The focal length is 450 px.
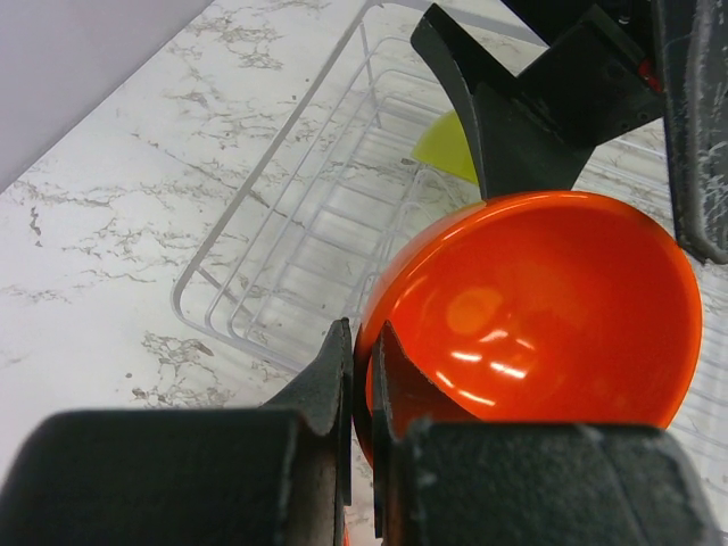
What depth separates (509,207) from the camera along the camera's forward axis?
0.117 meters

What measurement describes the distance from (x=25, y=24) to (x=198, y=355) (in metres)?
0.322

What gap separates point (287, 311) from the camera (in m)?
0.373

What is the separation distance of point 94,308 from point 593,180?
46.4 cm

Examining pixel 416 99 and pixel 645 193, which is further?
pixel 416 99

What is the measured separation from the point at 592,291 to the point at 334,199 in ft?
0.953

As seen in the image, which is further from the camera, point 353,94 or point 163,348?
point 353,94

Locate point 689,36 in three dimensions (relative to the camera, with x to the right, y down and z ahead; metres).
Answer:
(0.072, -0.053, 0.099)

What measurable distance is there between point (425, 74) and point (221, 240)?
27.8cm

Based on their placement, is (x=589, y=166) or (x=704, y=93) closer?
(x=704, y=93)

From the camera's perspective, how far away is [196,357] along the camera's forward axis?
1.178ft

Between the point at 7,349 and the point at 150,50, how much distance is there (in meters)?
0.342

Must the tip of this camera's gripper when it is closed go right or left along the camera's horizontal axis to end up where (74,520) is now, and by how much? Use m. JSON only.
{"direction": "left", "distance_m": 0.018}

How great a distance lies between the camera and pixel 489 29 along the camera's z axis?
50.1cm

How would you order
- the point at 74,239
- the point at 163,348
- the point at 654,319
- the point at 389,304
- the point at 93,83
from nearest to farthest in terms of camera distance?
1. the point at 389,304
2. the point at 654,319
3. the point at 163,348
4. the point at 74,239
5. the point at 93,83

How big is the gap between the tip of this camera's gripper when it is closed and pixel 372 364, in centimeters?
4.7

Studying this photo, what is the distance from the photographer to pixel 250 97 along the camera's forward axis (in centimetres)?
46.8

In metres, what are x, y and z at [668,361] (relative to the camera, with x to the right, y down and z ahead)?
(0.098, 0.029, 0.146)

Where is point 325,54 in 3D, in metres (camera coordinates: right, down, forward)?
(-0.050, -0.245, 0.491)

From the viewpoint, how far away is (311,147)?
17.17 inches

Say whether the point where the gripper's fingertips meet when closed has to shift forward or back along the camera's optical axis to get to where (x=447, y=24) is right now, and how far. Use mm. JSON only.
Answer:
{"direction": "forward", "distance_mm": 41}

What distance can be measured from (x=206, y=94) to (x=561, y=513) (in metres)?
0.522

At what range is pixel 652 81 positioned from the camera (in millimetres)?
167

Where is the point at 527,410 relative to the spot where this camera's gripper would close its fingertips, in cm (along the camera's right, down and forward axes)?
(6.5, 3.6, 2.9)

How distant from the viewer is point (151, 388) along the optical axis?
0.350 m

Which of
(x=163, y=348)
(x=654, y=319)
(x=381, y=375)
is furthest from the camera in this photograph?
(x=163, y=348)

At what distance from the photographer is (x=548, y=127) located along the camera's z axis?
0.200m
